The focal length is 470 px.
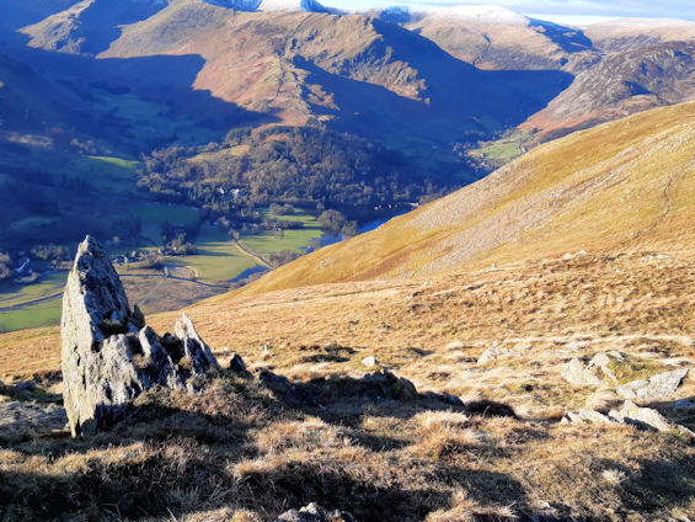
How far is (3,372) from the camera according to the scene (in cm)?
4393

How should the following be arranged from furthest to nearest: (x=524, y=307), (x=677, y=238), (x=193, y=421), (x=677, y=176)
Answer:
(x=677, y=176)
(x=677, y=238)
(x=524, y=307)
(x=193, y=421)

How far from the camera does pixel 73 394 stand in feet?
64.7

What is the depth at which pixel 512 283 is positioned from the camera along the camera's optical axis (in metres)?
45.7

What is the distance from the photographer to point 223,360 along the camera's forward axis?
26.6m

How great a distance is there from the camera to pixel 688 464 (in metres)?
15.1

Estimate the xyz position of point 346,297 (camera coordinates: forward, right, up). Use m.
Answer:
(63.61, -0.30, -4.85)

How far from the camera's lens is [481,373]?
97.2ft

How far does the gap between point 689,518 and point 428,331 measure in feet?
95.3

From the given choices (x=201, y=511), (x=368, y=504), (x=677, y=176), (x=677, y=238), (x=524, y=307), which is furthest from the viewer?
(x=677, y=176)

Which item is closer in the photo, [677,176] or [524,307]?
[524,307]

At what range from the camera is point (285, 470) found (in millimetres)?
12049

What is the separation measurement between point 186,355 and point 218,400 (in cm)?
307

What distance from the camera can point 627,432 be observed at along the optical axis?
16922mm

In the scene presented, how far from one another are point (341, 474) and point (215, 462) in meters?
3.27

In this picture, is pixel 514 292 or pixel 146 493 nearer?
pixel 146 493

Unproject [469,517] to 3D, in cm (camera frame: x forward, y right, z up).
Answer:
(1076, 263, -561)

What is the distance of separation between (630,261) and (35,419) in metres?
46.8

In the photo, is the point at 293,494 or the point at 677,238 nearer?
the point at 293,494

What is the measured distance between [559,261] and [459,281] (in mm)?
9973

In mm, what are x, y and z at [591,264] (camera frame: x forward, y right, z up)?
(46108, 22608, -278)

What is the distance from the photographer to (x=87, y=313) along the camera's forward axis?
71.0ft

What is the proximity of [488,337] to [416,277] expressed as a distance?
41.1m
